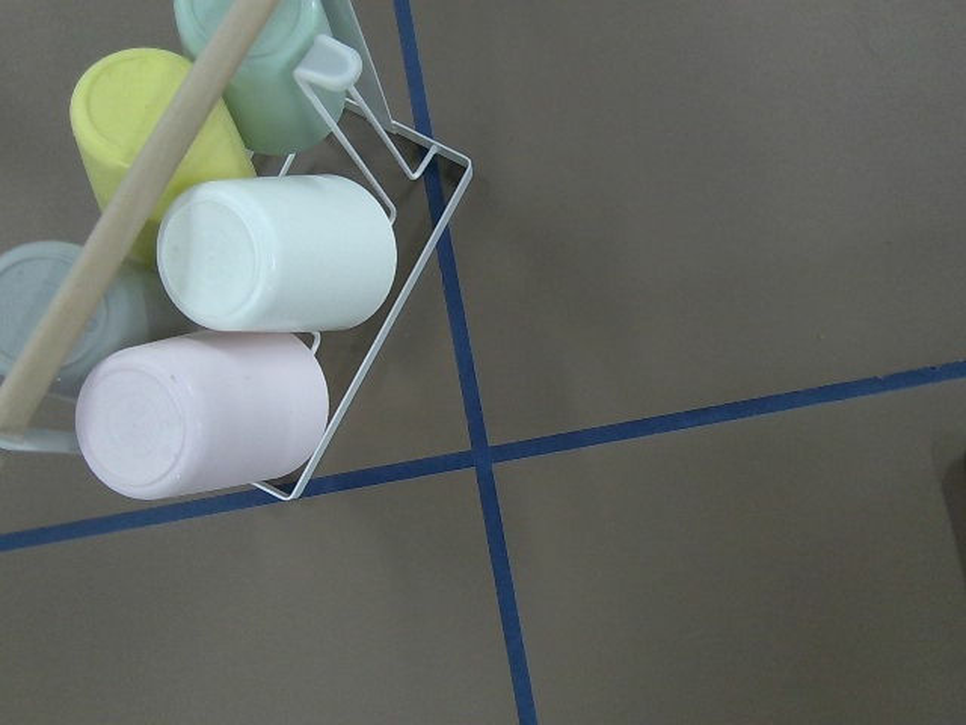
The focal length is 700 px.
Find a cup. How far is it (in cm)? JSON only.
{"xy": [269, 252], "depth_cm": 26.4}
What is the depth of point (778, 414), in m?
0.404
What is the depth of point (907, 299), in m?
0.409
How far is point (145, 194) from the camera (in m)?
0.260
